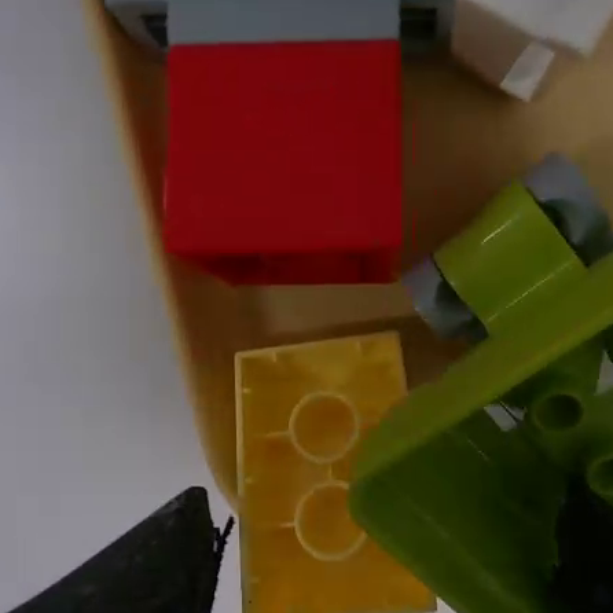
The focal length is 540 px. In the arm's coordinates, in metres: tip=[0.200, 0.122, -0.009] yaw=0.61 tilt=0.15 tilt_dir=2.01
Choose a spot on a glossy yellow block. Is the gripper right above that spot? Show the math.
Glossy yellow block: pixel (311, 397)
Going straight down, the gripper lands at: (382, 518)
Gap right in the picture ~ -0.013 m
Gap up in the picture ~ 0.019 m
Picture right, in the arm's axes = (cos(yaw), sin(yaw)) = (cos(0.61), sin(0.61)) = (0.820, 0.573)
Picture up, in the arm's axes = (-sin(yaw), cos(yaw)) = (-0.573, 0.820)
Move = gap right * picture right + gap up * picture up = -0.013 * (0.820, 0.573) + 0.019 * (-0.573, 0.820) = (-0.022, 0.008) m
New position = tip + move = (0.200, 0.122) + (-0.022, 0.008) = (0.178, 0.130) m
Length of the move = sqrt((-0.022)**2 + 0.008**2) = 0.023 m
Lined up (within 0.02 m)? 0.023 >= 0.02, so no
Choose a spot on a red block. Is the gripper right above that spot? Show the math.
Red block: pixel (283, 153)
Going straight down, the gripper lands at: (382, 518)
Gap right in the picture ~ -0.013 m
Gap up in the picture ~ 0.062 m
Picture right, in the arm's axes = (cos(yaw), sin(yaw)) = (cos(0.61), sin(0.61)) = (0.820, 0.573)
Picture up, in the arm's axes = (-sin(yaw), cos(yaw)) = (-0.573, 0.820)
Move = gap right * picture right + gap up * picture up = -0.013 * (0.820, 0.573) + 0.062 * (-0.573, 0.820) = (-0.046, 0.043) m
New position = tip + move = (0.200, 0.122) + (-0.046, 0.043) = (0.154, 0.165) m
Length of the move = sqrt((-0.046)**2 + 0.043**2) = 0.063 m
Lined up (within 0.02 m)? 0.063 >= 0.02, so no
